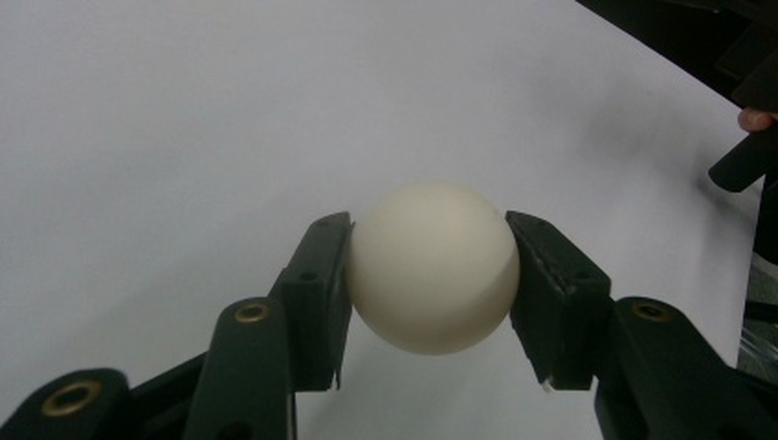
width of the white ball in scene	34 millimetres
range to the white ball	70 millimetres
